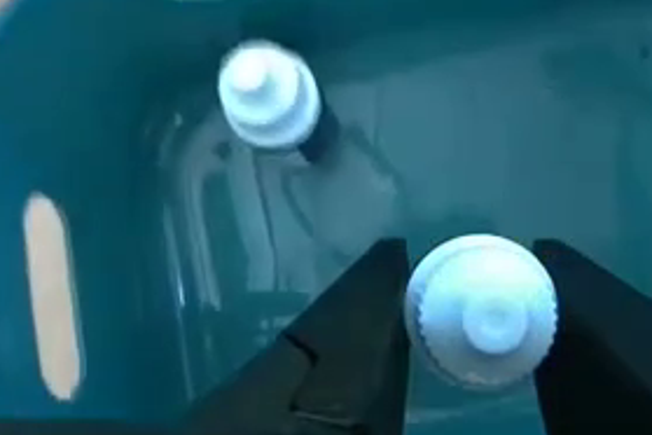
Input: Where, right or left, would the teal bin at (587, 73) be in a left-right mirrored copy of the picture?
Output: left
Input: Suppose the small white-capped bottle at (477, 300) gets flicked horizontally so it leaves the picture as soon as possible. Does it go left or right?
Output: right
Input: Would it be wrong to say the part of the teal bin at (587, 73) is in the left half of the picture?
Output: yes
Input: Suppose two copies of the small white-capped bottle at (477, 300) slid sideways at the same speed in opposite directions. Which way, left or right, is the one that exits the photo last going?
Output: left
